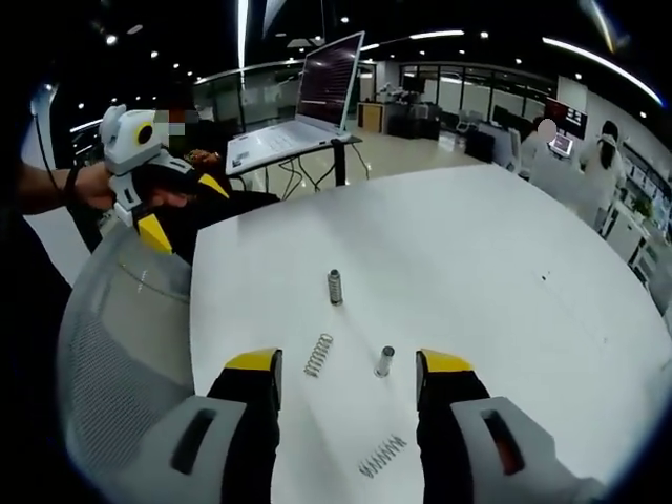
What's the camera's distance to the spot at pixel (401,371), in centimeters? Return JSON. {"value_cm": 22.1}
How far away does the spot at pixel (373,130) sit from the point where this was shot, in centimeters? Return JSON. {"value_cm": 448.3}
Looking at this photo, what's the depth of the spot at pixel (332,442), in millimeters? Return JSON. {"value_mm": 164}
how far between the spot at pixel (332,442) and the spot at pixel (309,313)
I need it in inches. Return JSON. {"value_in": 6.6}
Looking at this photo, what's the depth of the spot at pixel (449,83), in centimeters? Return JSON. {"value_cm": 373.8}
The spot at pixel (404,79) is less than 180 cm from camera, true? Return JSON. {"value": false}
